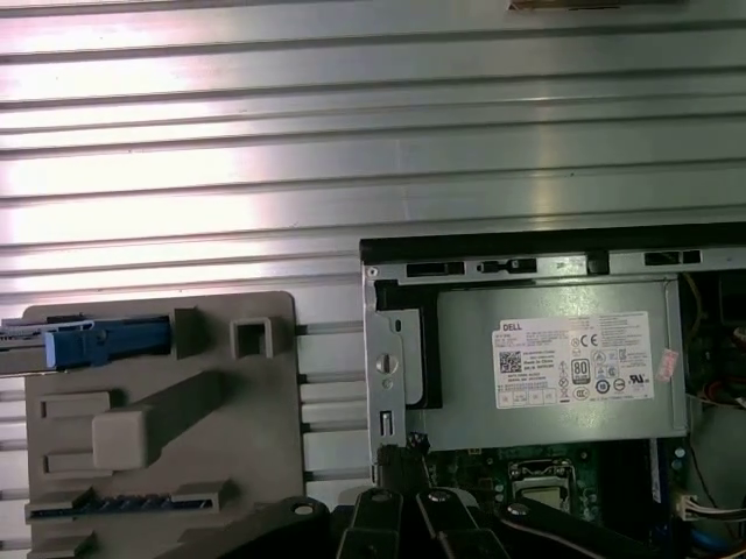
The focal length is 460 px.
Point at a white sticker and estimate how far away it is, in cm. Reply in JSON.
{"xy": [571, 360], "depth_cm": 22.1}
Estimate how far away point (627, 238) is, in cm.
21.1
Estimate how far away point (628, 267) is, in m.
0.213
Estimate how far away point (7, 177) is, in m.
0.377
